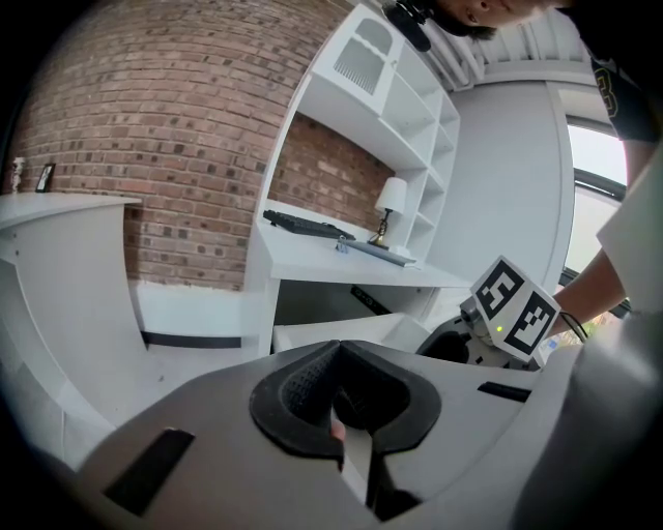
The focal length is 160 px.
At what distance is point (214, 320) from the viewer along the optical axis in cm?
67.9

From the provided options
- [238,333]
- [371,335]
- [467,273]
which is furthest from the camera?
[467,273]

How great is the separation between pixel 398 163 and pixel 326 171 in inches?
16.28

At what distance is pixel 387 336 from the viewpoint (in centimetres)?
38.7

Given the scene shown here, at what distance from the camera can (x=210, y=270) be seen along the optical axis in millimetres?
635

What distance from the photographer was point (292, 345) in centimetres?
22.1

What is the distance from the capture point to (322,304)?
2.538ft

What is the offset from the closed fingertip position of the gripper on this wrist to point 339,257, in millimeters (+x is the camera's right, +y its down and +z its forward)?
(-3, -62, 128)

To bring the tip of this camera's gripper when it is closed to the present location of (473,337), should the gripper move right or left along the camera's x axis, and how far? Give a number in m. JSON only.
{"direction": "right", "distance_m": 0.157}

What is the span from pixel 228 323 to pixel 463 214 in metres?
1.681

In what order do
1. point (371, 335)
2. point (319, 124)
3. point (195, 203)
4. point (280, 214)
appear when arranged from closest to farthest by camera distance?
point (371, 335)
point (280, 214)
point (195, 203)
point (319, 124)

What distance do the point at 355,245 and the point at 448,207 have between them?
1070mm

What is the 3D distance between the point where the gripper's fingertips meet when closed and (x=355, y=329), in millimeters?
204

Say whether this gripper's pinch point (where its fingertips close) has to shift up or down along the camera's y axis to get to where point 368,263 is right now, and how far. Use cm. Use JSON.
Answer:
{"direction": "up", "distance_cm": 5.2}

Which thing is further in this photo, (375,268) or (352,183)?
(352,183)

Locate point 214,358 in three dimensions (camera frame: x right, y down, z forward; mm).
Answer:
(-656, 522, 645)

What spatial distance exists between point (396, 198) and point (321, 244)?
1.956 ft

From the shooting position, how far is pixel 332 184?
798 mm

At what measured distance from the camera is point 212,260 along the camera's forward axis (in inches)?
24.67

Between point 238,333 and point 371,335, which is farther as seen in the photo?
point 238,333

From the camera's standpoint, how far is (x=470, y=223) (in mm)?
906

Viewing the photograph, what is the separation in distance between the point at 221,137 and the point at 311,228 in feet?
1.986

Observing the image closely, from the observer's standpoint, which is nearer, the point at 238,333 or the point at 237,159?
the point at 237,159

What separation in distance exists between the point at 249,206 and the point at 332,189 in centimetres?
43.4

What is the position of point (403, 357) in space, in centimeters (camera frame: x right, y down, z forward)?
(3.9, 5.5, 7.8)

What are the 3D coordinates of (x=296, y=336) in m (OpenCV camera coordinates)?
(-0.060, 0.114, 0.223)

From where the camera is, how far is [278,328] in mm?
212
